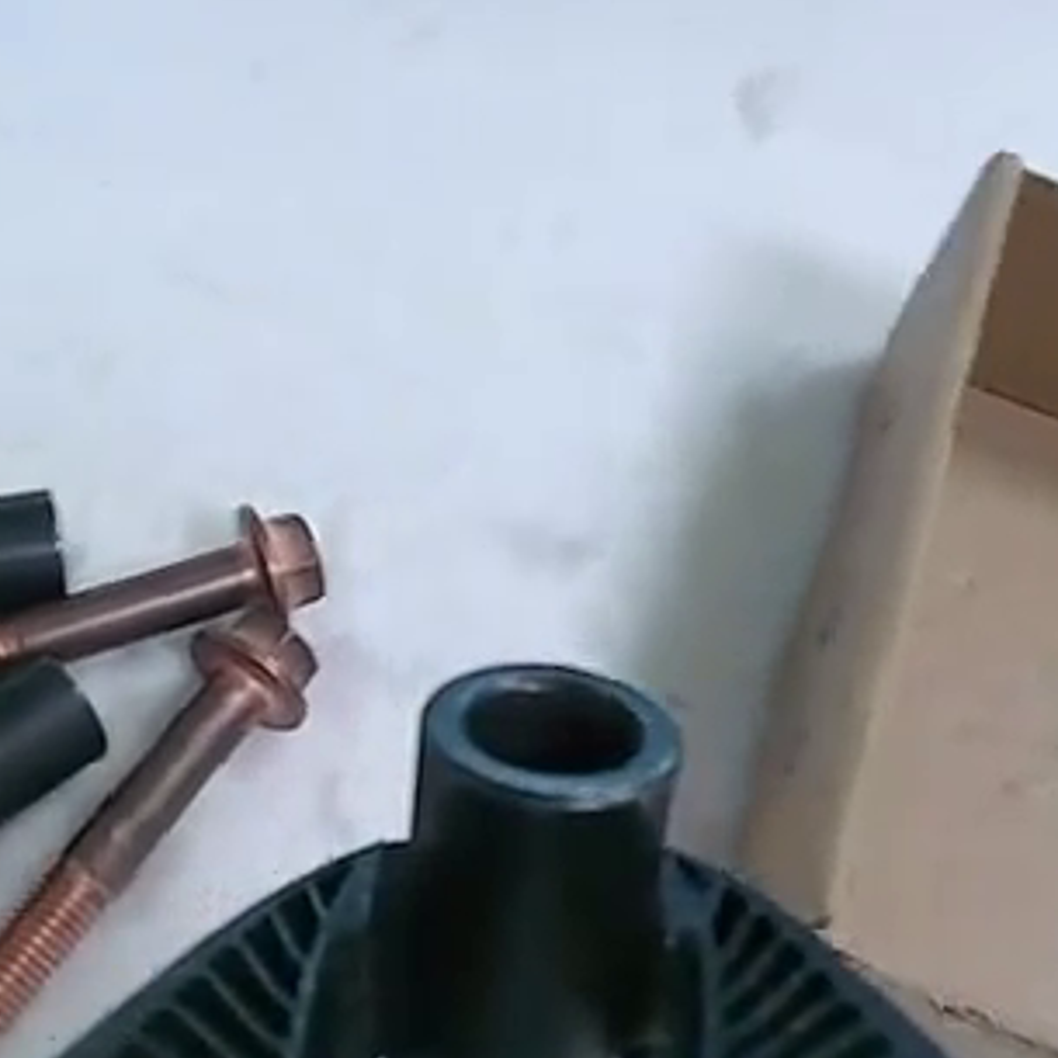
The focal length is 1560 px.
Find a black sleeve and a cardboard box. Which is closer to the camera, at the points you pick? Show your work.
Black sleeve: at (549, 806), depth ≈ 11.1 cm
Cardboard box: at (934, 480), depth ≈ 21.5 cm
Depths: 11.1 < 21.5
Closer: black sleeve
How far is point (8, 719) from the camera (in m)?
0.207
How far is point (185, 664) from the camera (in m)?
0.231
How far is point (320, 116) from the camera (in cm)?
29.5
